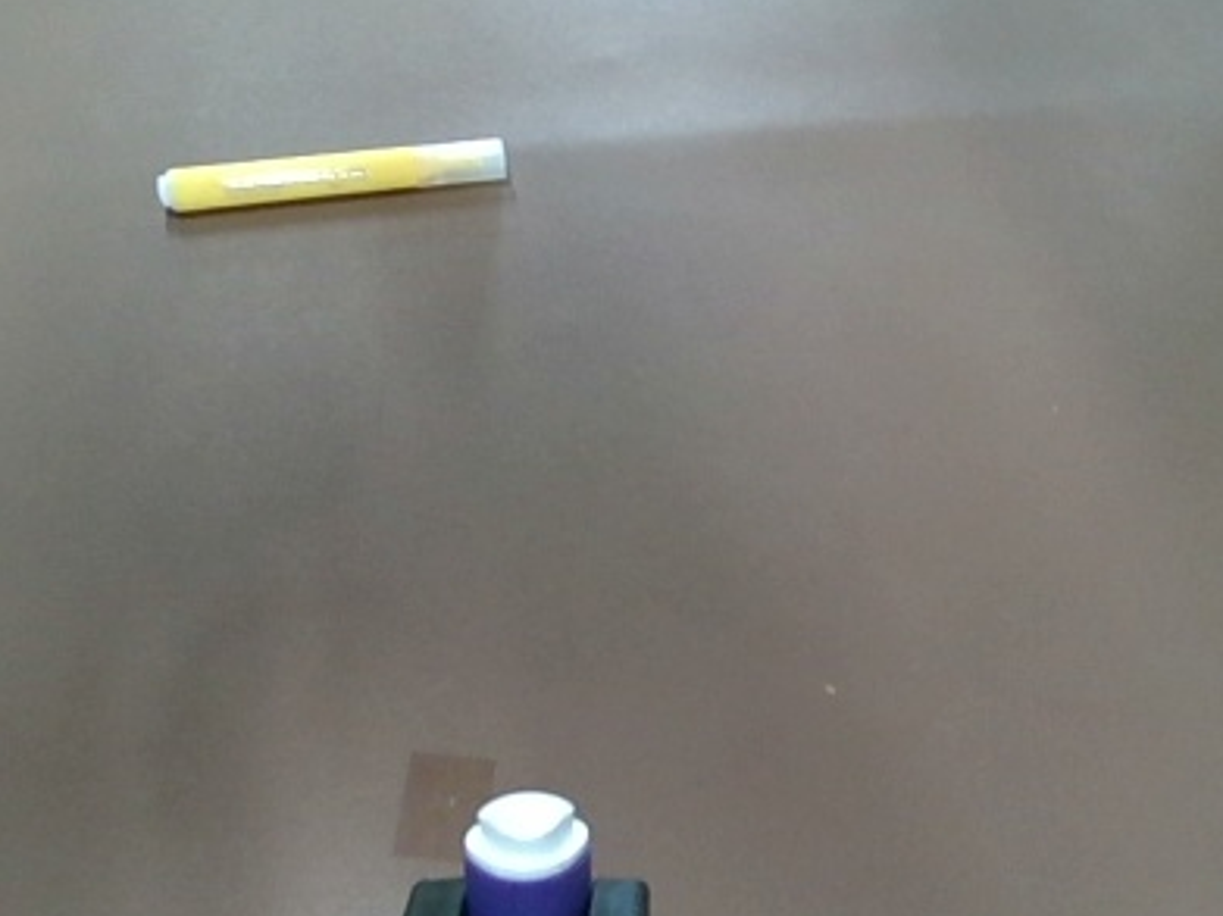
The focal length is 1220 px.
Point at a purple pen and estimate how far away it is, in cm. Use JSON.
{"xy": [530, 842], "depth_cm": 14.2}
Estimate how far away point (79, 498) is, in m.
0.389
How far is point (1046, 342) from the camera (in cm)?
44.7
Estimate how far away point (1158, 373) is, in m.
0.439
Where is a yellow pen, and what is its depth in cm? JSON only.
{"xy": [370, 170], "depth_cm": 47.6}
